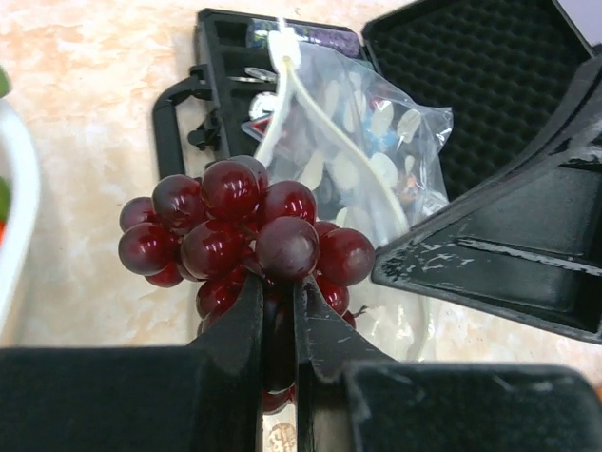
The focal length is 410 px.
farther object (the surface at (469, 116) | the surface at (567, 167)) = surface at (469, 116)
camera proximity the surface at (461, 134) vs the surface at (222, 251) = surface at (222, 251)
the surface at (300, 186) distance from viewpoint (centimeters) = 14.3
lens-to-surface at (162, 292) distance (centimeters) = 35.5
3D distance between the surface at (300, 186) and the surface at (567, 167) (centimeters) = 9.2
the surface at (39, 119) depth from viewpoint (centimeters) = 38.6
real distance the surface at (222, 251) to the surface at (469, 116) (centimeters) = 43.1
